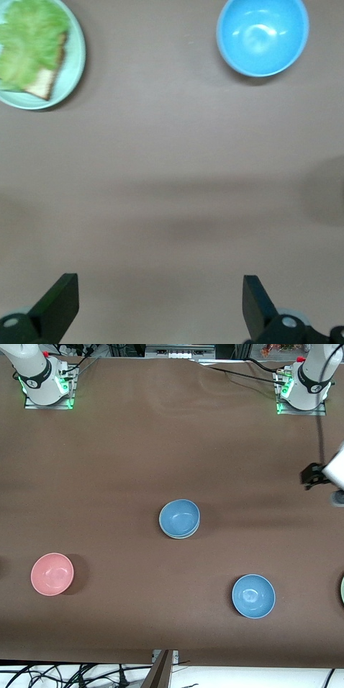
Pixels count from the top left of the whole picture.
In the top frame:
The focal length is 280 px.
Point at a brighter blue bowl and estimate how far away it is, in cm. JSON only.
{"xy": [262, 35], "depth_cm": 46.1}
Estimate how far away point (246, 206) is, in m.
0.520
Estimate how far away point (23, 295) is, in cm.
59.0
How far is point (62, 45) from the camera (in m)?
0.476
